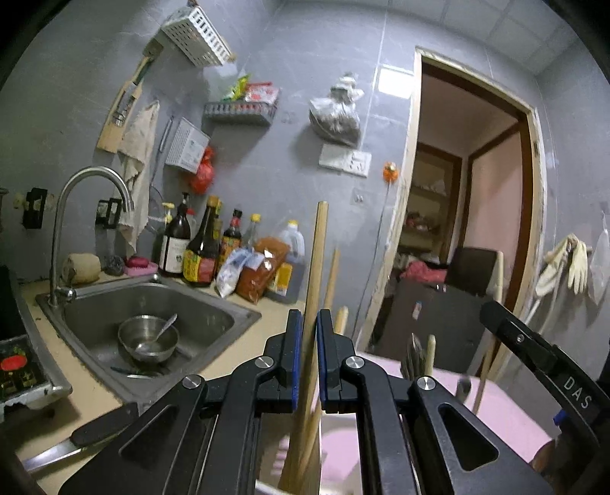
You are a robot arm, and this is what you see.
Prompt: Which is farther from the spot the photo was taken from, the spot at pixel (x=246, y=190) or the spot at pixel (x=461, y=154)? Return JSON.
Response: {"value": "spot at pixel (x=461, y=154)"}

Prompt: Depth to the spot at pixel (x=500, y=240), please. (Unit: centimetres) Return JSON.
Response: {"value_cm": 111.6}

Prompt: how far away is the spot at pixel (x=436, y=234) from the camera in this shot
(Unit: centimetres) Return JSON.
Response: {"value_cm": 193.4}

Prompt: Tell me the distance between the spot at pixel (x=246, y=190) and the spot at pixel (x=500, y=240). (Unit: centimetres) Return JSON.
Response: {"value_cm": 150.1}

Prompt: Distance between the spot at pixel (x=436, y=234) and the spot at pixel (x=240, y=188) please
(Unit: centimetres) Return JSON.
Response: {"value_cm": 184.3}

Prompt: Which one is farther, camera-wise: the spot at pixel (x=292, y=275) or the spot at pixel (x=240, y=188)? Return JSON.
Response: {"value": "spot at pixel (x=240, y=188)"}

